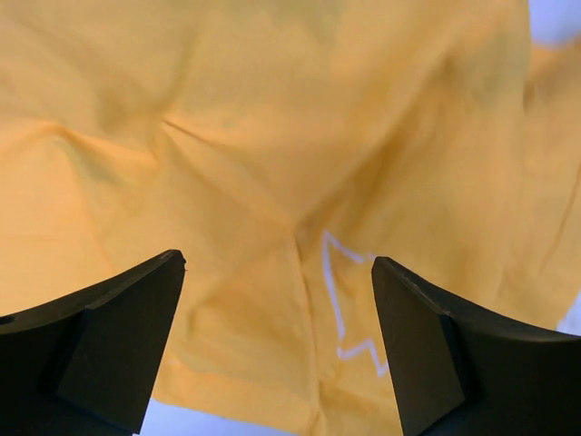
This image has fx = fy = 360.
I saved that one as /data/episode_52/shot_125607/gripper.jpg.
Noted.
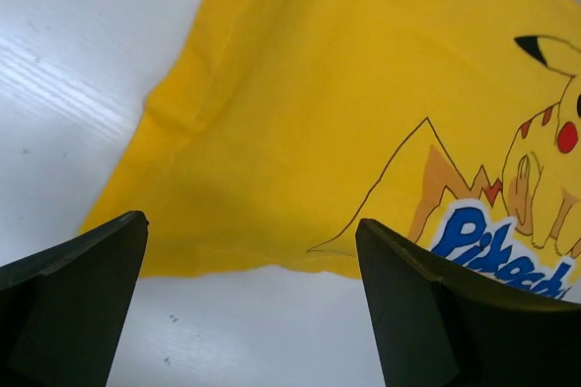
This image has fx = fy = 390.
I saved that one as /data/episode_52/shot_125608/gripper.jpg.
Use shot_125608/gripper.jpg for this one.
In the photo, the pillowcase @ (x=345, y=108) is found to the right of the gripper.
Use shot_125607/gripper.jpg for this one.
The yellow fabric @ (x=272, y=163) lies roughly 15.0 cm from the fingertips.
